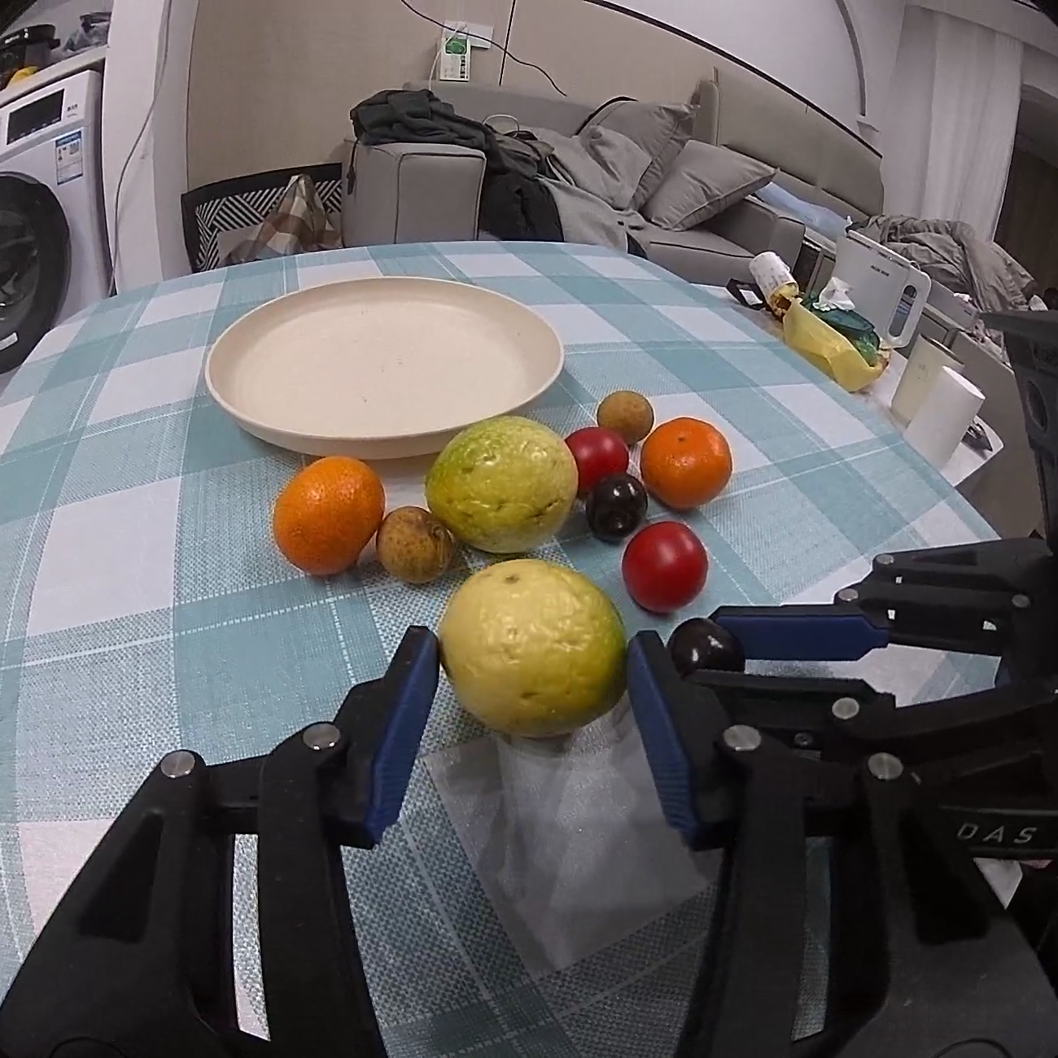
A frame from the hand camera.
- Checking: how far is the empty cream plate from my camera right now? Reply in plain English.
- The empty cream plate sits 26.4 centimeters from the camera.
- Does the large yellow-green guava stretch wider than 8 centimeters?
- no
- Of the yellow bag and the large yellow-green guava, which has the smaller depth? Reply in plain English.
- For the yellow bag versus the large yellow-green guava, closer to the camera is the large yellow-green guava.
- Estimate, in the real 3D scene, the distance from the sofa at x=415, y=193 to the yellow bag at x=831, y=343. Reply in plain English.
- The estimated distance from the yellow bag to the sofa is 79.0 centimeters.
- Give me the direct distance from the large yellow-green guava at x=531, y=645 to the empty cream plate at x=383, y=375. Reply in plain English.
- In the real scene, the large yellow-green guava and the empty cream plate are separated by 20.4 centimeters, point to point.
